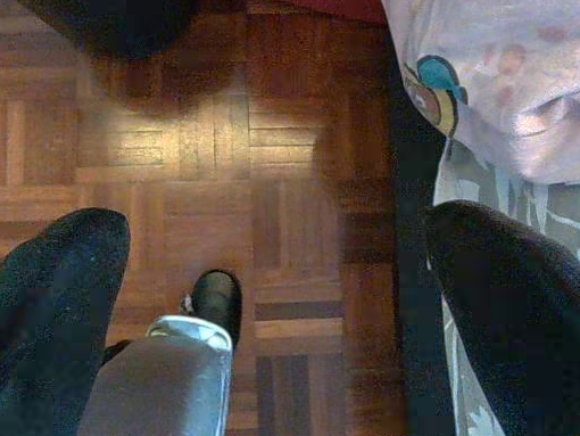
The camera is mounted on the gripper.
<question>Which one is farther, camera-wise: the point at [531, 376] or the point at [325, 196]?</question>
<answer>I'd go with the point at [325, 196].</answer>
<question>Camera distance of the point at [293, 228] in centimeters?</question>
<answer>63.4 cm from the camera.</answer>
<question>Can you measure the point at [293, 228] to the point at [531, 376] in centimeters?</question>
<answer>Estimated: 56.3 cm.</answer>
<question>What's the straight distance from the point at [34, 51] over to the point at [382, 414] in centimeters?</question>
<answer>Estimated: 70.4 cm.</answer>
